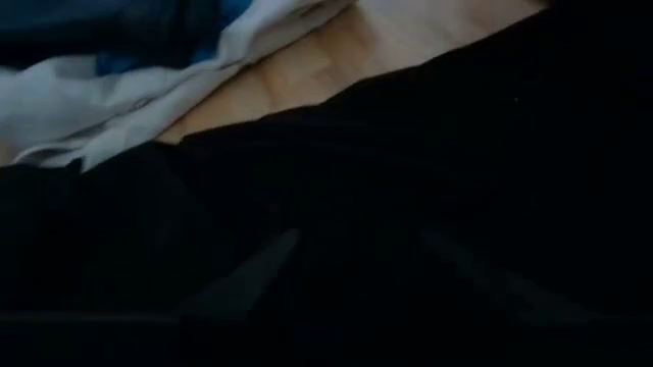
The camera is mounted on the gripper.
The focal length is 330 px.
To bring the white cloth at (76, 115) to the middle of the view, should the viewport pan left or right?
=> left
Should a centred tool travel towards or away from the left side of the frame to grab the black garment at (153, 30)?
=> towards
In standard image coordinates, is the x value of the black garment at (153, 30) less than half the image width?
=> yes
